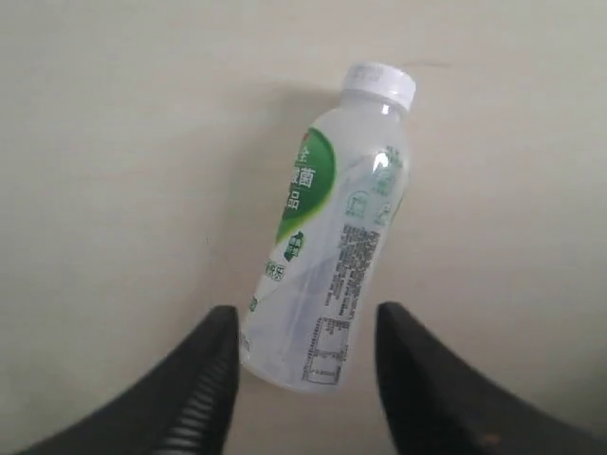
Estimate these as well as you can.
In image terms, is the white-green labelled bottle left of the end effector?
No
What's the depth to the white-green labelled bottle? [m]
0.239
